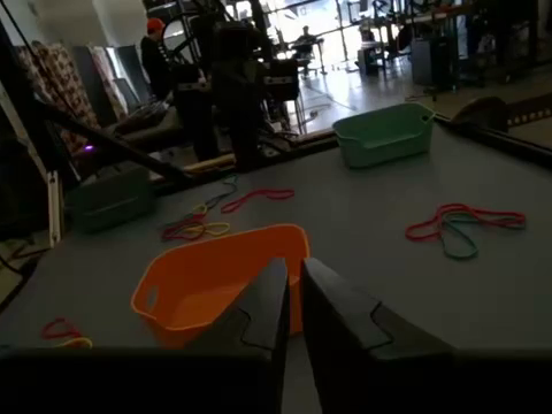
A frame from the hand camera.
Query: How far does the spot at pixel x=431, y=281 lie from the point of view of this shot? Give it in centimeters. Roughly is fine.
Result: 34 cm
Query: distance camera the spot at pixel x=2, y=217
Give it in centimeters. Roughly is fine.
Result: 77 cm
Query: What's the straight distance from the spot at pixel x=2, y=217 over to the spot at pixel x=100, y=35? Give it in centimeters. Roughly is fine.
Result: 401 cm
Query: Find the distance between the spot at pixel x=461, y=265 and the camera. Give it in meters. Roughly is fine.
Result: 0.35 m
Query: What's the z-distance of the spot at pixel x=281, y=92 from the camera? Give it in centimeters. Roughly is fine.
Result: 58 cm
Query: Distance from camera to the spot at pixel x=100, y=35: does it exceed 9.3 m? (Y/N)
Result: N
